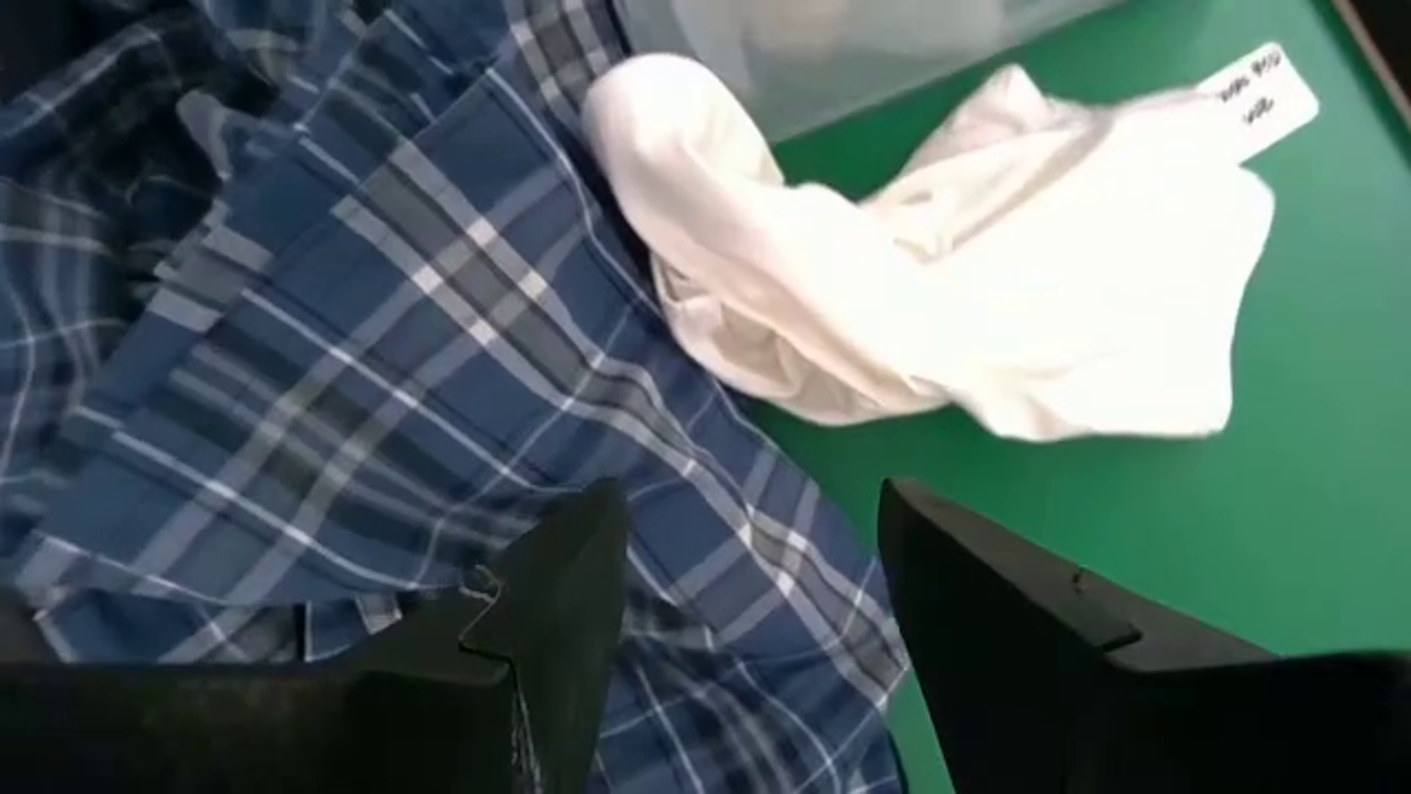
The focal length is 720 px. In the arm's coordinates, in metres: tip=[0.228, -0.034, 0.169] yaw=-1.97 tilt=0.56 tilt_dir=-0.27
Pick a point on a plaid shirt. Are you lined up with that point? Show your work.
Plaid shirt: at (340, 353)
Where the gripper would land: (765, 524)
Error right in the picture ~ -0.099 m
Error up in the picture ~ 0.037 m
Picture right, in the arm's axes = (cos(yaw), sin(yaw)) = (cos(-1.97), sin(-1.97)) = (-0.389, -0.921)
Picture up, in the arm's axes = (-sin(yaw), cos(yaw)) = (0.921, -0.389)
Move = error right * picture right + error up * picture up = -0.099 * (-0.389, -0.921) + 0.037 * (0.921, -0.389) = (0.073, 0.077) m
Goal = tip + move = (0.228, -0.034) + (0.073, 0.077) = (0.301, 0.043) m
Length of the move = sqrt(0.073**2 + 0.077**2) = 0.106 m
Lined up (within 0.02 m)? 0.106 >= 0.02, so no
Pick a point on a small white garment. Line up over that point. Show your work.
Small white garment: at (1021, 290)
Where the gripper would land: (765, 524)
Error right in the picture ~ 0.087 m
Error up in the picture ~ 0.077 m
Picture right, in the arm's axes = (cos(yaw), sin(yaw)) = (cos(-1.97), sin(-1.97)) = (-0.389, -0.921)
Picture up, in the arm's axes = (-sin(yaw), cos(yaw)) = (0.921, -0.389)
Move = error right * picture right + error up * picture up = 0.087 * (-0.389, -0.921) + 0.077 * (0.921, -0.389) = (0.037, -0.110) m
Goal = tip + move = (0.228, -0.034) + (0.037, -0.110) = (0.265, -0.144) m
Length of the move = sqrt(0.037**2 + (-0.110)**2) = 0.116 m
Lined up to begin with (within 0.02 m)? 0.116 >= 0.02, so no
